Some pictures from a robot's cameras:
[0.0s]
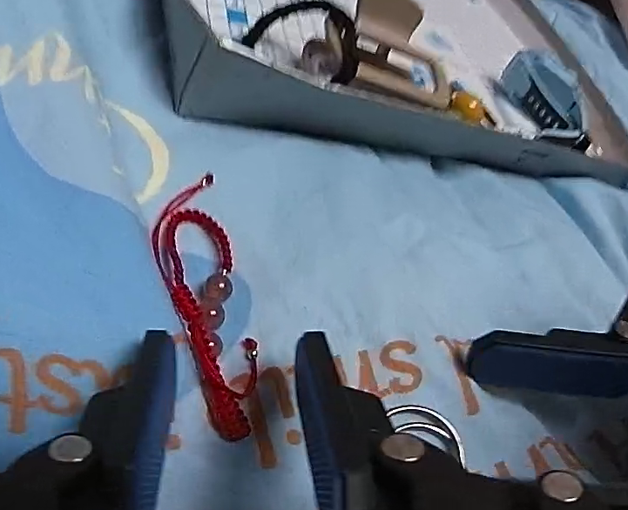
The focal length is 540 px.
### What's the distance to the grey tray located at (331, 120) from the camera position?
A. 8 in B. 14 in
A.

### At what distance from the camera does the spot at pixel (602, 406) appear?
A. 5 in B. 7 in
B.

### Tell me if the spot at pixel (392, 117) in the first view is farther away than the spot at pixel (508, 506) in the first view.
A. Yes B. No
A.

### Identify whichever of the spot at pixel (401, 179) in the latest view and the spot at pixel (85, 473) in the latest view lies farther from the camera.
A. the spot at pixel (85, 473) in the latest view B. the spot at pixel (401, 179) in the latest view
B.

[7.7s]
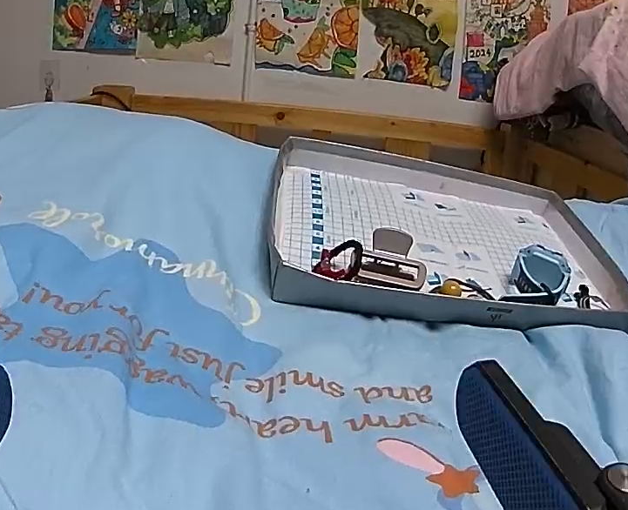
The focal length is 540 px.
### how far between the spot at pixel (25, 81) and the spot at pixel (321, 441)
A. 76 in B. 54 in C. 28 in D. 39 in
B.

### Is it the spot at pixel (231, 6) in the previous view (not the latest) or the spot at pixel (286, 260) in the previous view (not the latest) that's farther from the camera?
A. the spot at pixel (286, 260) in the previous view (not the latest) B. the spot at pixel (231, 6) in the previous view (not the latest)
B.

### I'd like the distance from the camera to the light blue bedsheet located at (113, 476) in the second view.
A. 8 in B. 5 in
A.

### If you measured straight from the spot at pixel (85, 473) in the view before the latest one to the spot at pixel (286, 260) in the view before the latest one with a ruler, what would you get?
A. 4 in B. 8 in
A.

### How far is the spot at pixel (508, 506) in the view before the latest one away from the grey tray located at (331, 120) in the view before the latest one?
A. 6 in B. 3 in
A.

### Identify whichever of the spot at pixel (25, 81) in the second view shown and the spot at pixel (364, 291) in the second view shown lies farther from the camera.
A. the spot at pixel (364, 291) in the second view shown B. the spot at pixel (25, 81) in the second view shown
B.

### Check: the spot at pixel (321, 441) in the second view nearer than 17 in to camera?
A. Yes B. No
A.

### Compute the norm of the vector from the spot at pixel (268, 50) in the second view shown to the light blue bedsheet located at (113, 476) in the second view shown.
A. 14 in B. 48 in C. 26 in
B.

